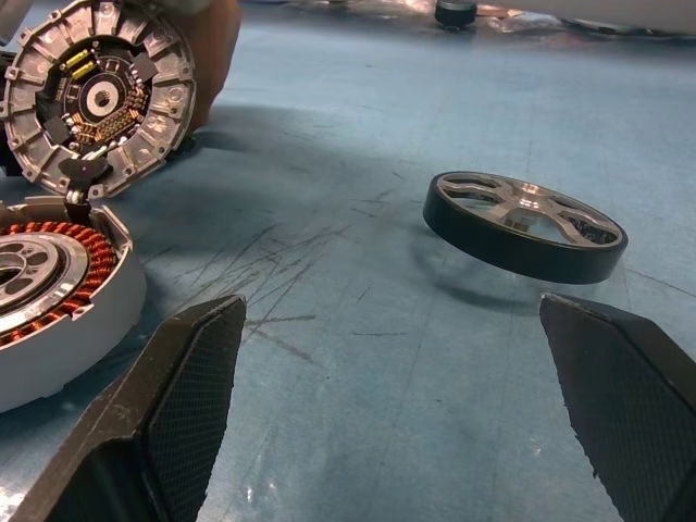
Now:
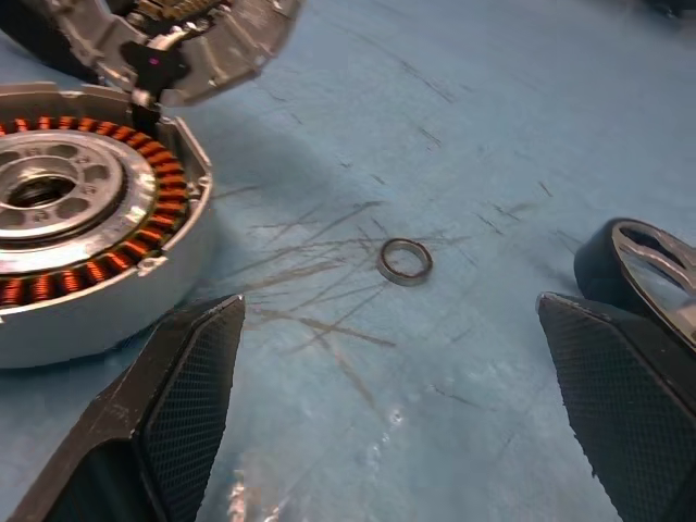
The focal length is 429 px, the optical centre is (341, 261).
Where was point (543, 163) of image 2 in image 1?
[392, 159]
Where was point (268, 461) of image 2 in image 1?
[241, 426]
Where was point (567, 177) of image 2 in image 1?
[413, 163]
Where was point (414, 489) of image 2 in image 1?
[359, 403]
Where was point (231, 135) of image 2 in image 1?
[137, 218]
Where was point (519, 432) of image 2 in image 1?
[425, 339]
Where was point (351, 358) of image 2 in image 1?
[284, 336]
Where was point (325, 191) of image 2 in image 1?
[228, 233]
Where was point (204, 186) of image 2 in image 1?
[126, 249]
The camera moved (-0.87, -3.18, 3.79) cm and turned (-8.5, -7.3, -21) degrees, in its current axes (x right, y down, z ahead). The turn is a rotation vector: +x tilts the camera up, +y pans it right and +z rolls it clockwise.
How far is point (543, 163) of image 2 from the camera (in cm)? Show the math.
Same point in image 1: (392, 159)
Lens distortion: small
Corrected for the turn = (392, 159) rotated by (8.5, 7.3, 21) degrees = (499, 124)
Parallax in x = 499 - 543 = -44 px
Pixels from centre = 499 - 341 = 158 px
Depth = (focal length · move right - pixels from centre · move ahead) / parallax = (429 · (-0.87) - 158 · 3.79) / (-44) = (-373.23 - 598.82) / (-44) = -972.05 / (-44) = 22.1 cm
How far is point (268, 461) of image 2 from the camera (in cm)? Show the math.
Same point in image 1: (241, 426)
Lens distortion: small
Corrected for the turn = (241, 426) rotated by (8.5, 7.3, 21) degrees = (261, 321)
Parallax in y = 321 - 461 = -140 px
Pixels from centre = 321 - 261 = 60 px
Depth = (focal length · move down - pixels from centre · move ahead) / parallax = (429 · (-3.18) - 60 · 3.79) / (-140) = (-1364.22 - 227.4) / (-140) = -1591.62 / (-140) = 11.4 cm
